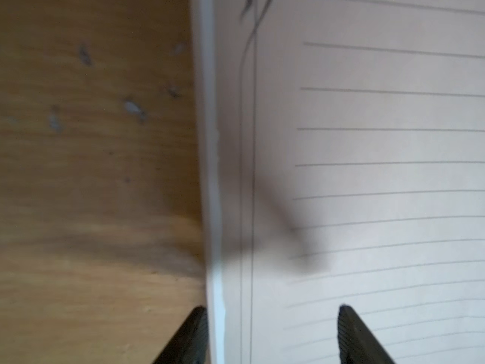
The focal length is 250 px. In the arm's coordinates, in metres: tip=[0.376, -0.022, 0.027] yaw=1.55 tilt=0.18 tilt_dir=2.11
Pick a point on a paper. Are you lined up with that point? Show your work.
Paper: at (407, 87)
Spot straight below the gripper: (262, 286)
Gap right in the image ≈ 0.048 m
Gap up in the image ≈ 0.077 m
Image right, in the arm's axes = (cos(yaw), sin(yaw)) = (cos(1.55), sin(1.55)) = (0.021, 1.000)
Image up, in the arm's axes = (-sin(yaw), cos(yaw)) = (-1.000, 0.021)
Move = gap right × image right + gap up × image up = 0.048 × (0.021, 1.000) + 0.077 × (-1.000, 0.021) = (-0.076, 0.050) m
Target = tip + move = (0.376, -0.022) + (-0.076, 0.050) = (0.300, 0.028) m
Length of the move = √((-0.076)² + 0.050²) = 0.091 m
Lined up (within 0.02 m)? 0.091 ≥ 0.02, so no
